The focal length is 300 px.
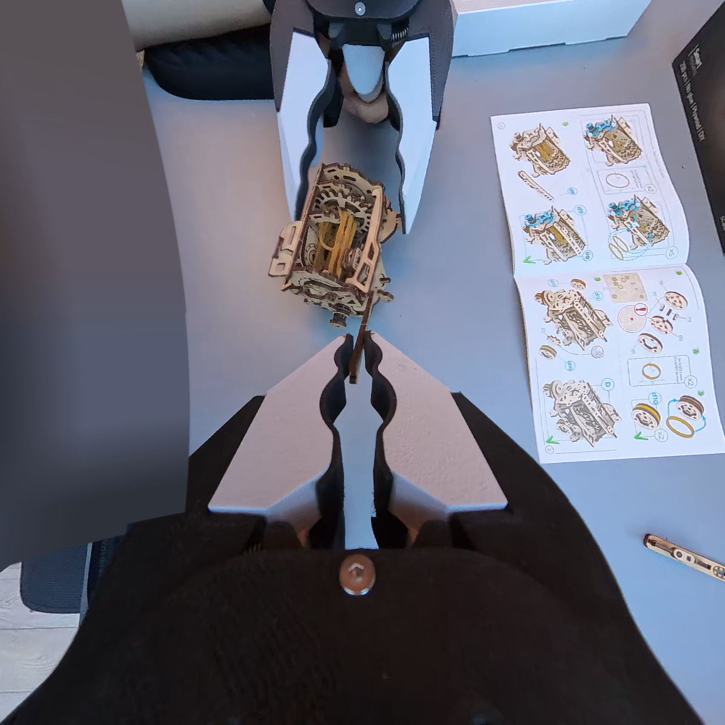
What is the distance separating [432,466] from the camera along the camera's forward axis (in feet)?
0.24

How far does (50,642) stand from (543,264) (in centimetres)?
153.9

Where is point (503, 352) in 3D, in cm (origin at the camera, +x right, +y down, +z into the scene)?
(11.6, -0.8, 24.9)

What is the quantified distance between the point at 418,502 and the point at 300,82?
239mm

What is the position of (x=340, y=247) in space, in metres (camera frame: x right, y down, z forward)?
(-0.015, -0.077, 0.202)

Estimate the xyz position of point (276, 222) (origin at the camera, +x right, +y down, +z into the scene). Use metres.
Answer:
(-0.077, -0.125, 0.271)

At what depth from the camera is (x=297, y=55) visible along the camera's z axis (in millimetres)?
181

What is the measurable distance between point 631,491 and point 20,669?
157.7cm

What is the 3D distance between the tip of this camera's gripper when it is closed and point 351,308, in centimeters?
6.5

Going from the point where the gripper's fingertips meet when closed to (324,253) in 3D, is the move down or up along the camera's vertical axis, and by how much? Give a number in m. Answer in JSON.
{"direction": "up", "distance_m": 0.062}

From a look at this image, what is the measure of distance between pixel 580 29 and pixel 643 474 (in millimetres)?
388

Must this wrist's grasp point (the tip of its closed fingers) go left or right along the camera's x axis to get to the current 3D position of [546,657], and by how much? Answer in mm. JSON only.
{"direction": "right", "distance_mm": 27}

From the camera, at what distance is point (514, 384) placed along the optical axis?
0.25 m

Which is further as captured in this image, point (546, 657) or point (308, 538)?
point (308, 538)

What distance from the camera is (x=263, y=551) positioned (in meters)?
0.05

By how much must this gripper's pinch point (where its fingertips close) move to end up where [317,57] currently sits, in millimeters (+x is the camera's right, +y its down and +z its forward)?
(-25, -168, 27)

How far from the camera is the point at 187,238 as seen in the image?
271 millimetres

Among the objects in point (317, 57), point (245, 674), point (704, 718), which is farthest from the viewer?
point (704, 718)

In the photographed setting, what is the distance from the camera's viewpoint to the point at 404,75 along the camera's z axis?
18.0 cm

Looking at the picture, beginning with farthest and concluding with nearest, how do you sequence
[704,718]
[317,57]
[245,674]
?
[704,718]
[317,57]
[245,674]

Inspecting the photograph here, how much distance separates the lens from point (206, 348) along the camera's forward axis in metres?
0.26

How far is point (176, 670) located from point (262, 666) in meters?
0.01

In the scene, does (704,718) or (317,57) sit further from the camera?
(704,718)

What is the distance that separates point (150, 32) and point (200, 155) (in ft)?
0.32

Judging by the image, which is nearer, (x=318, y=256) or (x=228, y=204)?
(x=318, y=256)

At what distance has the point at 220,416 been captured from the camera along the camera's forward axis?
24.9 centimetres

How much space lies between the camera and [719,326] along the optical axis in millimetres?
245
